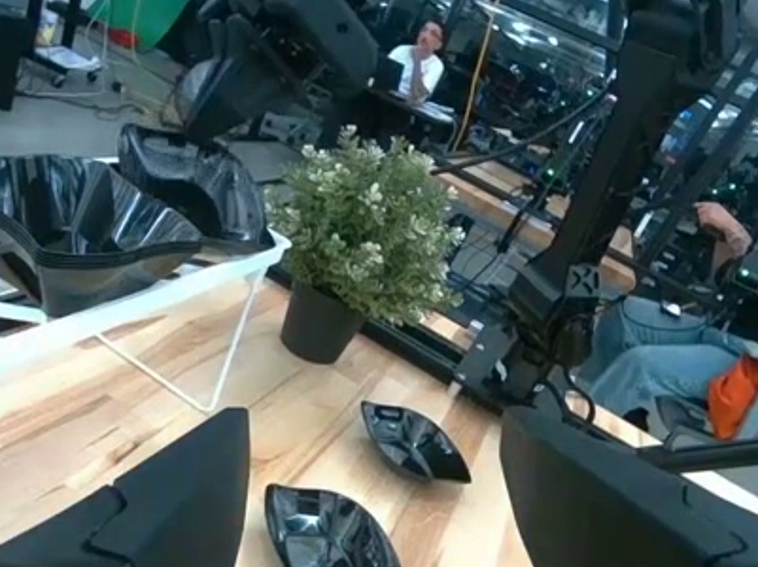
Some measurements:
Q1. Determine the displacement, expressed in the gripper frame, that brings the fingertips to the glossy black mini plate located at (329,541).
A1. left 0.7 centimetres / down 20.1 centimetres / forward 22.3 centimetres

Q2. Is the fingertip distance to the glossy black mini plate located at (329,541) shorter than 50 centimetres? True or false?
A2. true

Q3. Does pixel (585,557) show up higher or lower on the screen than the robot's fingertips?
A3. lower

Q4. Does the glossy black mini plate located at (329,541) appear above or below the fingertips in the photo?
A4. below

